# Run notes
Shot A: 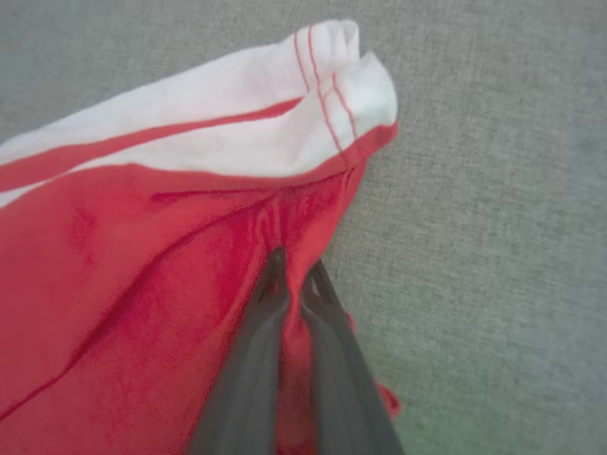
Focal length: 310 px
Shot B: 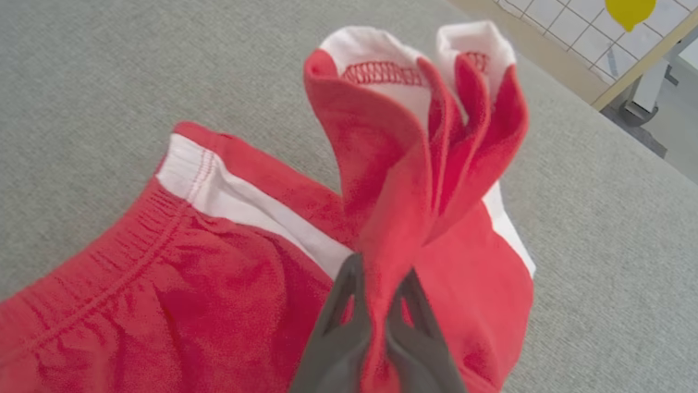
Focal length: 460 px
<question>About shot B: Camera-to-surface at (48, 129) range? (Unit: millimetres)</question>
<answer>about 214 millimetres</answer>
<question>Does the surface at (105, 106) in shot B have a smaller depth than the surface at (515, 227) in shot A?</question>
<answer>no</answer>
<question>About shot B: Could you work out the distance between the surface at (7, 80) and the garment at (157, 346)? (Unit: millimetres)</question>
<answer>about 151 millimetres</answer>
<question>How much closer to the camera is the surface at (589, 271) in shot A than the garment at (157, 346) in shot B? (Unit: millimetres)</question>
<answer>70 millimetres</answer>
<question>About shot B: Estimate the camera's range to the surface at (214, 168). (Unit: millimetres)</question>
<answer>about 205 millimetres</answer>
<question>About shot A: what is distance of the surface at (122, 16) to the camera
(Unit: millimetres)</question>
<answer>about 140 millimetres</answer>
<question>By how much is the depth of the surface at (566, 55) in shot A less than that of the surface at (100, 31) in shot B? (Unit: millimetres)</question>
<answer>128 millimetres</answer>
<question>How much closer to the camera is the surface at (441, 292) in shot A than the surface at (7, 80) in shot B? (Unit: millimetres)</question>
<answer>117 millimetres</answer>
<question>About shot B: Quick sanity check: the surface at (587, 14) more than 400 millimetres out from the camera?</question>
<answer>yes</answer>
